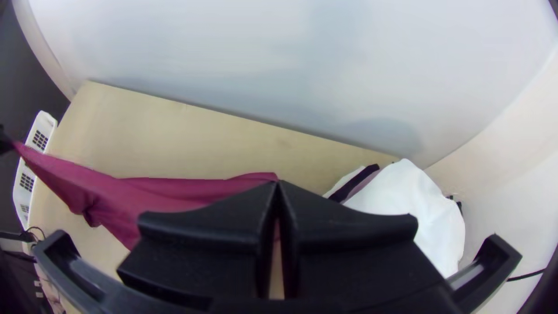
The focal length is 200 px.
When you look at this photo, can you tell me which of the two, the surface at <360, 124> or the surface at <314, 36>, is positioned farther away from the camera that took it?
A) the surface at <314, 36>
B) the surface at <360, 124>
B

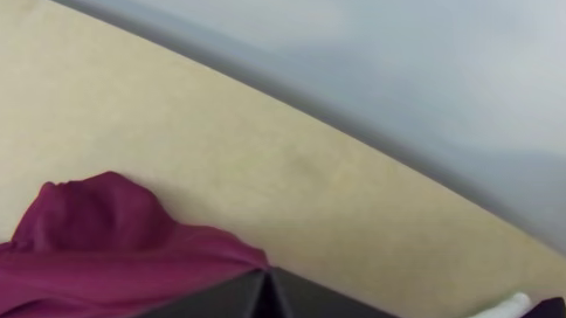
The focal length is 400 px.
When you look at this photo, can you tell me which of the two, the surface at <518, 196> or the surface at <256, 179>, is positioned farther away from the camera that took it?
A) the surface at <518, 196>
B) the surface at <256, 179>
A

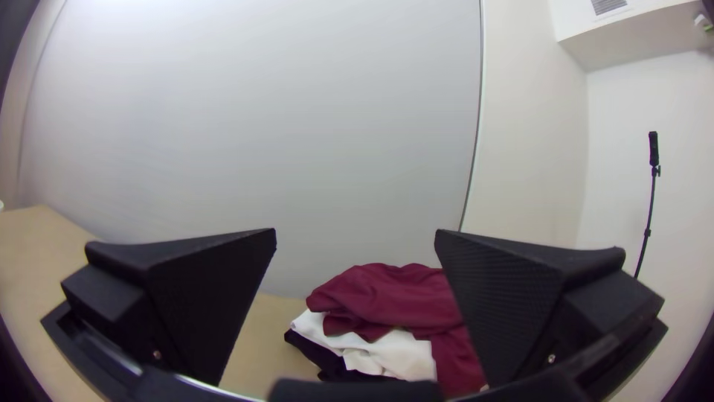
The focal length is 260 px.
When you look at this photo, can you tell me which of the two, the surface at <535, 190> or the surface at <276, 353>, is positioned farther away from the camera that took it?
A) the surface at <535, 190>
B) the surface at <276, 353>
A

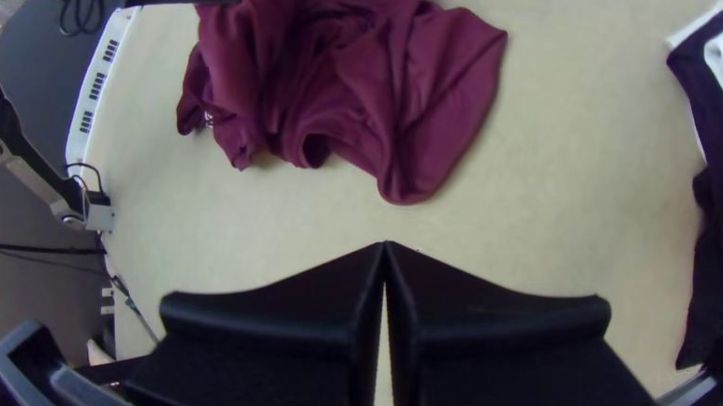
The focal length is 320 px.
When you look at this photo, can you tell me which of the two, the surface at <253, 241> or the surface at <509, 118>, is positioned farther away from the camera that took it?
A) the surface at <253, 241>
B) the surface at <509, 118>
A

